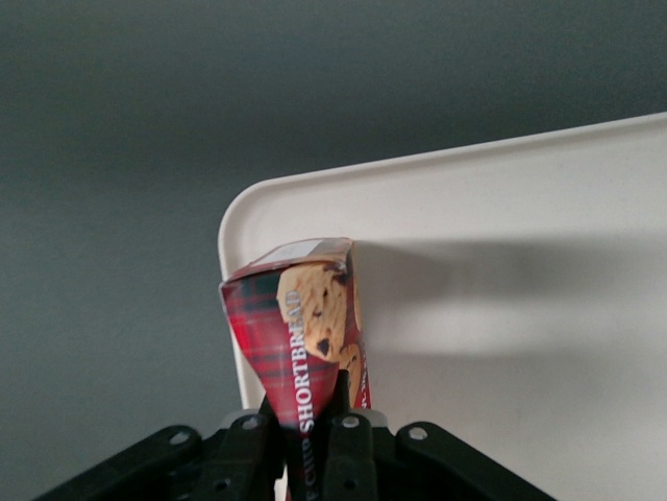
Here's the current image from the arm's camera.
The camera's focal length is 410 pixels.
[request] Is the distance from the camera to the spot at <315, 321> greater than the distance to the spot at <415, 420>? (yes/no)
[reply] no
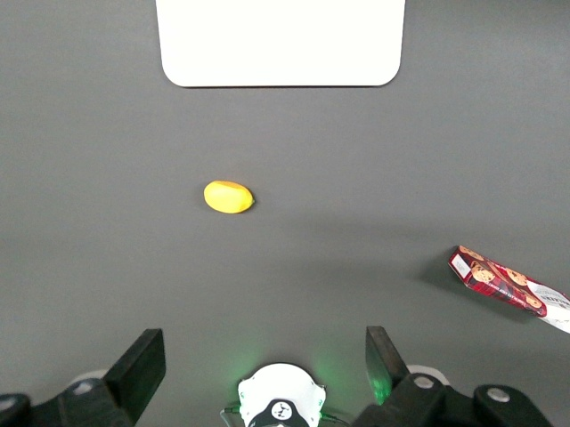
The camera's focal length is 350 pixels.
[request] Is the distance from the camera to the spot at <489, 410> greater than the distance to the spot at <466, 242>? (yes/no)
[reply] no
